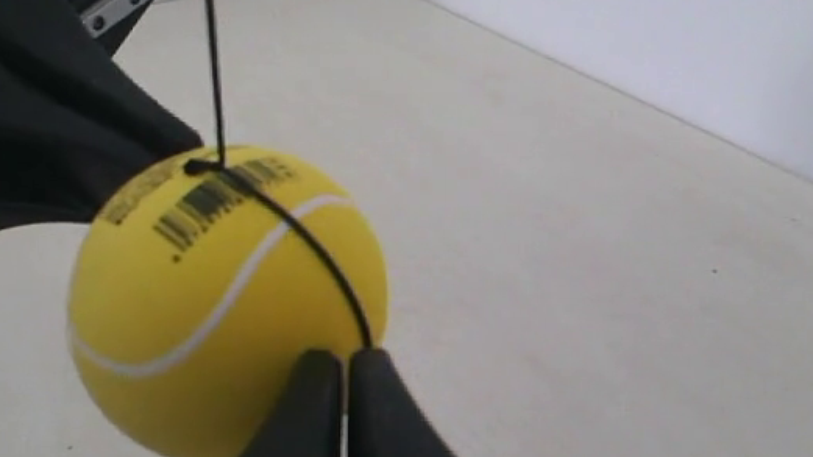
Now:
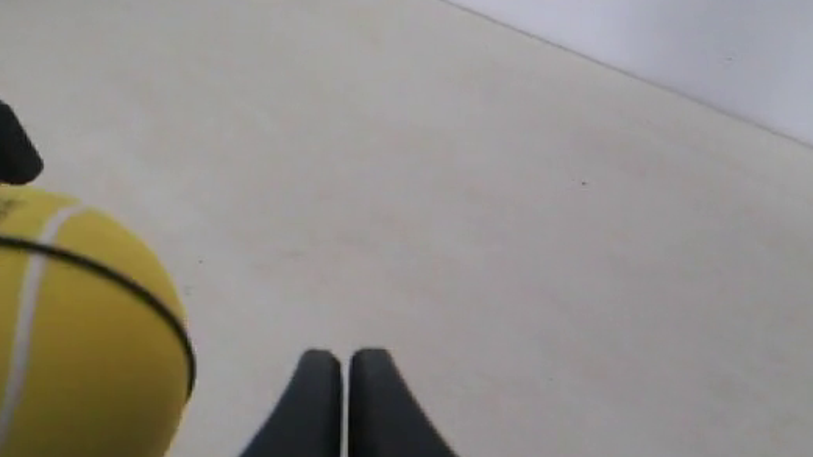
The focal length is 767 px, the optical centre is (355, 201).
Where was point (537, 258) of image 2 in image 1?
[664, 348]
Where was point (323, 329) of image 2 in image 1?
[431, 388]
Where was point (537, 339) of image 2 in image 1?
[661, 436]
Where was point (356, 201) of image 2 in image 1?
[474, 266]
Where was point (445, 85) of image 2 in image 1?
[571, 155]
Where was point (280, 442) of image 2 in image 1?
on the gripper
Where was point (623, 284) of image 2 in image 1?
[759, 389]
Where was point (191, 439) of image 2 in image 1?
out of view
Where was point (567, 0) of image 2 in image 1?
[708, 82]
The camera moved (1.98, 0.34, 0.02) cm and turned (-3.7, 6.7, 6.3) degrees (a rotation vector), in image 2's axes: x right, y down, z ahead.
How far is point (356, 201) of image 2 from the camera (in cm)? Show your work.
Match in image 1: (474, 266)
Lens distortion: small
Without the rotation = (474, 266) rotated by (3.7, -6.7, -6.3) degrees = (387, 208)
Disparity in x = 387 - 356 = 31 px
Pixels from centre = 387 - 355 = 32 px
Depth = (focal length · move right - pixels from centre · move ahead) / disparity = (767 · 1.98 - 32 · 0.02) / 31 = (1518.66 - 0.64) / 31 = 1518.02 / 31 = 49.0 cm
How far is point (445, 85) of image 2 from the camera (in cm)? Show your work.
Match in image 1: (571, 155)
Lens distortion: small
Without the rotation = (571, 155) rotated by (3.7, -6.7, -6.3) degrees = (469, 89)
Disparity in x = 469 - 445 = 24 px
Pixels from centre = 469 - 355 = 114 px
Depth = (focal length · move right - pixels from centre · move ahead) / disparity = (767 · 1.98 - 114 · 0.02) / 24 = (1518.66 - 2.28) / 24 = 1516.38 / 24 = 63.2 cm
